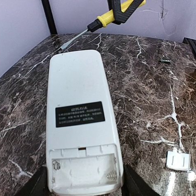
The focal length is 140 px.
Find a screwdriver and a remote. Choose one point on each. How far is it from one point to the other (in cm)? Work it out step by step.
Screwdriver: pixel (107, 18), depth ~ 16.9 cm
Remote: pixel (77, 94), depth ~ 11.4 cm
Gap across the image ~ 11.3 cm
Depth gap = 16.9 - 11.4 = 5.5 cm
Total distance = sqrt(gap across the image**2 + depth gap**2) = sqrt(11.3**2 + 5.5**2) = 12.6 cm
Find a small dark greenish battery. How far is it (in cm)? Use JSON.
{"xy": [165, 61], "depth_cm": 38.4}
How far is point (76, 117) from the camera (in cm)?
10.4
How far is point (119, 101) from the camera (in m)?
0.312
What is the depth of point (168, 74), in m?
0.345
